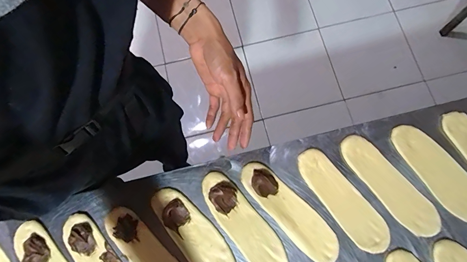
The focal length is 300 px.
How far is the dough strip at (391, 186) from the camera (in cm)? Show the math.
Edge pixels: (342, 140), (437, 233)
Physical size ≈ 23.5 cm
Apparent size = sqrt((437 - 342)^2 + (233 - 140)^2) = 133 px
Depth = focal length * physical size / apparent size = 300 * 23.5 / 133 = 53.0 cm
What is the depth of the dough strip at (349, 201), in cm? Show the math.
Edge pixels: (300, 153), (385, 249)
Physical size ≈ 22.3 cm
Apparent size = sqrt((385 - 300)^2 + (249 - 153)^2) = 128 px
Depth = focal length * physical size / apparent size = 300 * 22.3 / 128 = 52.3 cm
